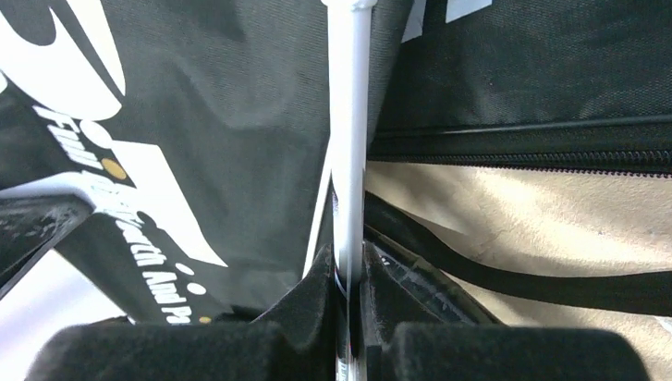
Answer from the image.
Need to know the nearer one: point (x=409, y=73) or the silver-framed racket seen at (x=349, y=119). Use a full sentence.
Comparing point (x=409, y=73) with the silver-framed racket seen at (x=349, y=119), the nearer to the camera is the silver-framed racket seen at (x=349, y=119).

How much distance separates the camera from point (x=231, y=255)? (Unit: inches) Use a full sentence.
Looking through the camera, point (x=231, y=255) is about 8.1 in away.

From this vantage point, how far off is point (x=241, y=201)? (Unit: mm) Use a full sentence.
Measured from the camera, point (x=241, y=201) is 173 mm away.

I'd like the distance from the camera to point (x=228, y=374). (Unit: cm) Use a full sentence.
Point (x=228, y=374) sits 3.2 cm from the camera.

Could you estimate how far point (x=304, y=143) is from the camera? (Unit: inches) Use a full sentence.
Seen from the camera, point (x=304, y=143) lies at a depth of 5.5 in.

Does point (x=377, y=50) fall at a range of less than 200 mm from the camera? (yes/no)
Yes.

